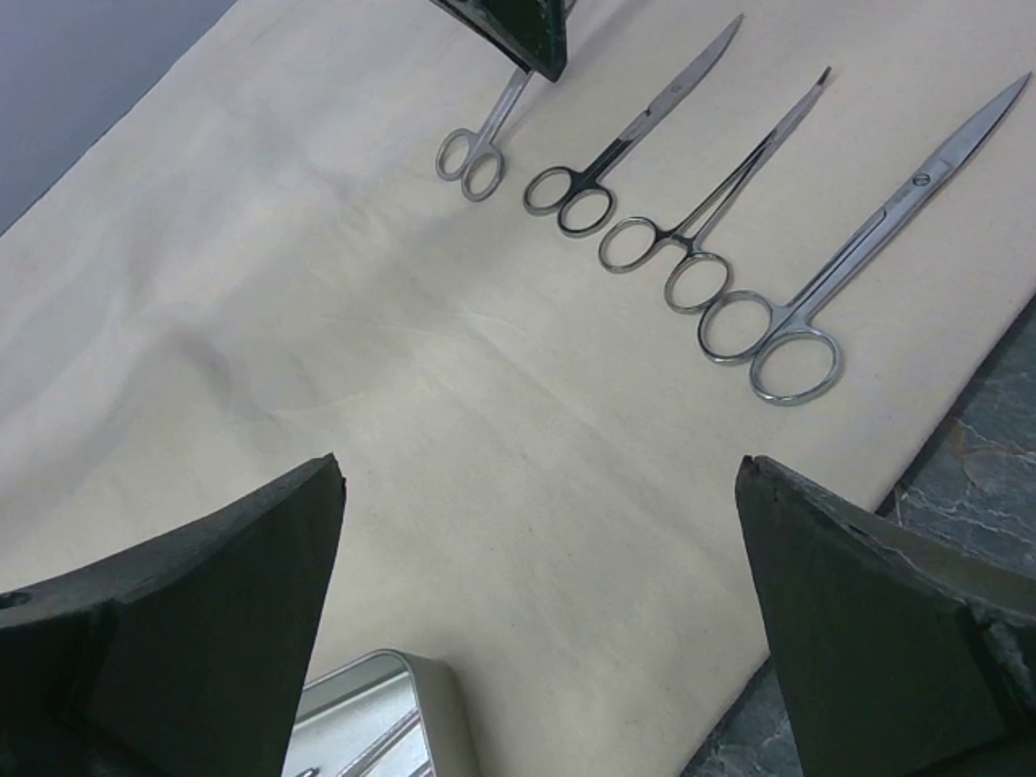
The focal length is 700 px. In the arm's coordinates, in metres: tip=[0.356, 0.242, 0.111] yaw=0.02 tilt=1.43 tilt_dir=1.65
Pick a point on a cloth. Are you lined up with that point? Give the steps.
Cloth: pixel (250, 306)
Spot straight below the gripper: (646, 585)
Error right in the image ≈ -0.207 m
Error up in the image ≈ 0.169 m
Image right, in the arm's axes = (cos(yaw), sin(yaw)) = (cos(0.02), sin(0.02)) = (1.000, 0.020)
Image up, in the arm's axes = (-sin(yaw), cos(yaw)) = (-0.020, 1.000)
Move = error right × image right + error up × image up = -0.207 × (1.000, 0.020) + 0.169 × (-0.020, 1.000) = (-0.210, 0.165) m
New position = tip + move = (0.356, 0.242) + (-0.210, 0.165) = (0.146, 0.407) m
Distance to move = √((-0.210)² + 0.165²) = 0.267 m
Lined up (within 0.02 m)? 0.267 ≥ 0.02, so no
